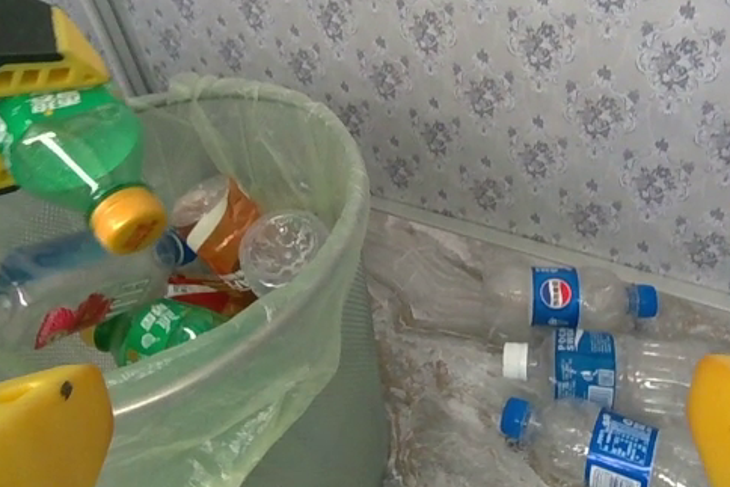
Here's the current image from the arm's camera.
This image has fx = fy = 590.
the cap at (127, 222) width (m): 0.03
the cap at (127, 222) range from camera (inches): 10
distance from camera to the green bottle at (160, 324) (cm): 39
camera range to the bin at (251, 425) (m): 0.26
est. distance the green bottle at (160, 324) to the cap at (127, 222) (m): 0.15
